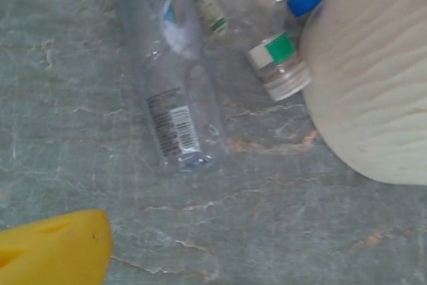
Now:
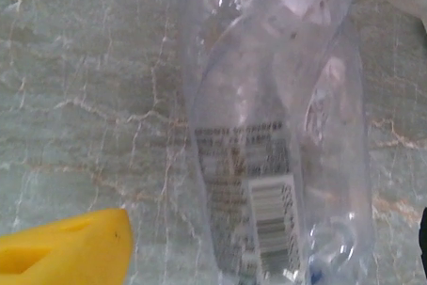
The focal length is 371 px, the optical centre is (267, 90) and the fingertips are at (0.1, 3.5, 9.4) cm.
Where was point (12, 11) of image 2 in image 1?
[48, 69]
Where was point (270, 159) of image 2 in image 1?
[177, 101]
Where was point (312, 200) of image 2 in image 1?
[197, 118]
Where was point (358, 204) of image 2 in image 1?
[216, 118]
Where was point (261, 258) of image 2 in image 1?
[180, 138]
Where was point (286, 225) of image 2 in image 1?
[187, 124]
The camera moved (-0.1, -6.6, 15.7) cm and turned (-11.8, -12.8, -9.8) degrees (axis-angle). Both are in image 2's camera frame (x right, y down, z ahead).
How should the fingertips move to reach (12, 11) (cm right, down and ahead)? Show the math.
Match in image 1: (48, 69)
Lens distortion: small
Without the rotation = (48, 69) rotated by (11.8, 12.8, 9.8) degrees = (154, -32)
Disparity in x = 154 - 12 = 142 px
Pixels from centre = 154 - 267 = -113 px
Depth = (focal length × move right - pixels from centre × move ahead) / disparity = (371 × (-0.1) - (-113) × 15.7) / 142 = (-37.1 - (-1774.1)) / 142 = 1737 / 142 = 12.2 cm
Right of the camera = (x - centre x) × depth / focal length = (12 - 267) × 12.2 / 371 = -8.4 cm
Down from the camera = (y - centre y) × depth / focal length = (11 - 90) × 12.2 / 371 = -2.6 cm
Offset = (right, down, depth) - fingertips = (-8.4, -2.6, 12.2) - (0.1, 3.5, 9.4) = (-8.5, -6.1, 2.8) cm
Is that point where the fingertips would close? no
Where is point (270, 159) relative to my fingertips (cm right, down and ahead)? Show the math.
Match in image 1: (177, 101)
Lens distortion: small
Without the rotation = (177, 101) rotated by (11.8, 12.8, 9.8) degrees = (267, 16)
Disparity in y = 16 - 159 = -143 px
Pixels from centre = 16 - 90 = -74 px
Depth = (focal length × move down - pixels from centre × move ahead) / disparity = (371 × (-6.6) - (-74) × 15.7) / (-143) = (-2448.6 - (-1161.8)) / (-143) = -1286.8 / (-143) = 9.0 cm
Right of the camera = (x - centre x) × depth / focal length = (270 - 267) × 9.0 / 371 = 0.1 cm
Down from the camera = (y - centre y) × depth / focal length = (159 - 90) × 9.0 / 371 = 1.7 cm
Offset = (right, down, depth) - fingertips = (0.1, 1.7, 9.0) - (0.1, 3.5, 9.4) = (0.0, -1.8, -0.4) cm
Is that point where the fingertips would close? maybe
